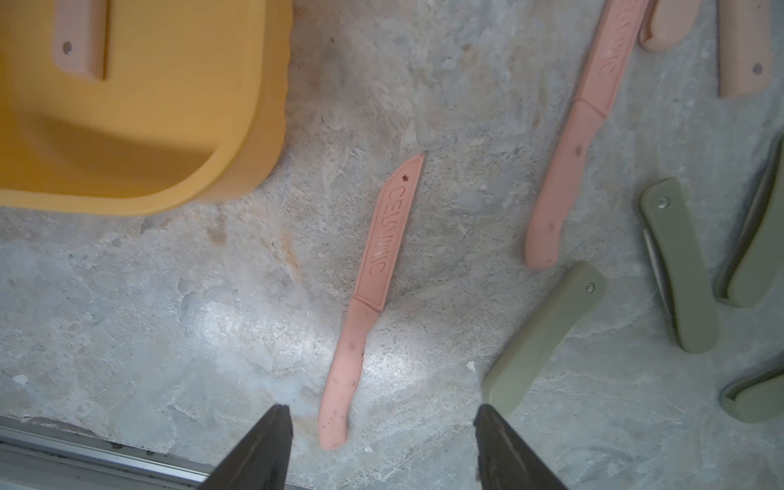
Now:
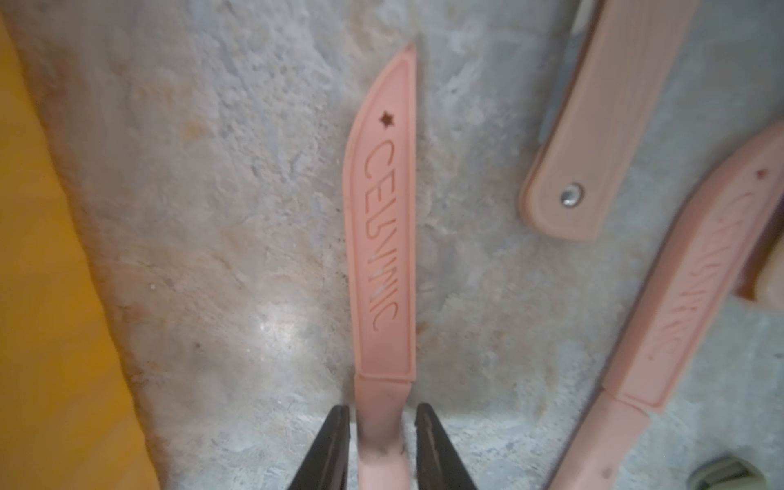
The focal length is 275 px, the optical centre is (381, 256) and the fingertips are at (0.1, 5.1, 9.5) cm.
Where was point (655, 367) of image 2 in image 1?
[601, 83]
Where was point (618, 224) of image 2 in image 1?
out of view
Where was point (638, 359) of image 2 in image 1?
[590, 74]
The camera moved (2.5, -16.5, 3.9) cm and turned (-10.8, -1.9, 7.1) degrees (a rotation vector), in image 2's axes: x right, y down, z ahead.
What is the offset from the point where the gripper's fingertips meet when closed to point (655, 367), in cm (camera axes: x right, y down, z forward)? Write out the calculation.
Same point in image 1: (601, 83)
Lens distortion: small
With the camera's turn undone = (601, 83) rotated by (10.8, 1.9, -7.1) degrees = (625, -42)
Parallax in y = -42 − 367 = -409 px
Pixels from centre = -42 − 256 = -298 px
Depth = (focal length × move down − pixels from centre × move ahead) / parallax = (275 × (-16.5) − (-298) × 3.9) / (-409) = (-4537.5 − (-1162.2)) / (-409) = -3375.3 / (-409) = 8.3 cm
Right of the camera ≈ 8.3 cm
Down from the camera ≈ 3.1 cm
Offset = (right, down, depth) − fingertips = (8.3, 3.1, 8.3) − (0.1, 5.1, 9.5) = (8.2, -2.0, -1.2) cm
Would the fingertips close on that exact spot? no
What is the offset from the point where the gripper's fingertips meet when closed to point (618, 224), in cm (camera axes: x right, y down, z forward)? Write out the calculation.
Same point in image 1: out of view, so can't triangulate
Depth by eye ≈ 8.2 cm
Right of the camera = (x − centre x) × depth / focal length = (618 − 381) × 8.2 / 275 = 7.1 cm
Down from the camera = (y − centre y) × depth / focal length = (224 − 256) × 8.2 / 275 = -1.0 cm
Offset = (right, down, depth) − fingertips = (7.1, -1.0, 8.2) − (0.1, 5.1, 9.5) = (7.0, -6.1, -1.3) cm
Would the fingertips close on that exact spot? no
